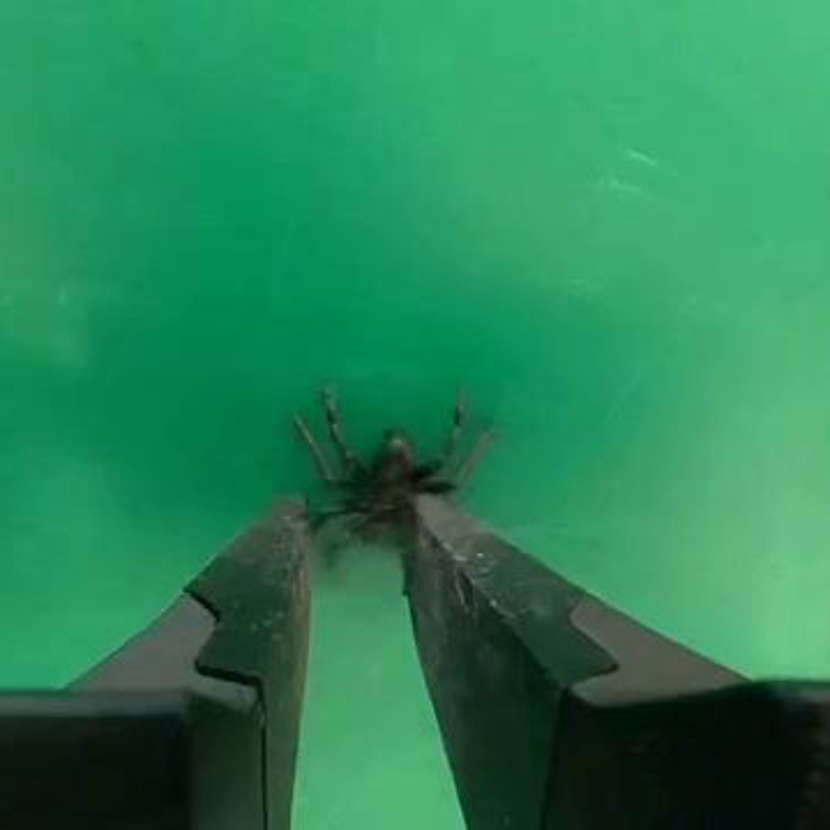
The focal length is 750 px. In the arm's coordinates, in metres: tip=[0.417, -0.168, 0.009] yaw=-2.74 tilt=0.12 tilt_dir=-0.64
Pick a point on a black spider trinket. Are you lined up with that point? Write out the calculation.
Black spider trinket: at (383, 480)
Going straight down, the gripper lands at: (379, 533)
Gap right in the picture ≈ 0.000 m
Gap up in the picture ≈ 0.009 m
Picture right, in the arm's axes = (cos(yaw), sin(yaw)) = (cos(-2.74), sin(-2.74)) = (-0.920, -0.391)
Picture up, in the arm's axes = (-sin(yaw), cos(yaw)) = (0.391, -0.920)
Move = gap right × picture right + gap up × picture up = 0.000 × (-0.920, -0.391) + 0.009 × (0.391, -0.920) = (0.004, -0.008) m
Target = tip + move = (0.417, -0.168) + (0.004, -0.008) = (0.421, -0.176) m
Distance to move = √(0.004² + (-0.008)²) = 0.009 m
Lined up (within 0.02 m)? 0.009 < 0.02, so yes
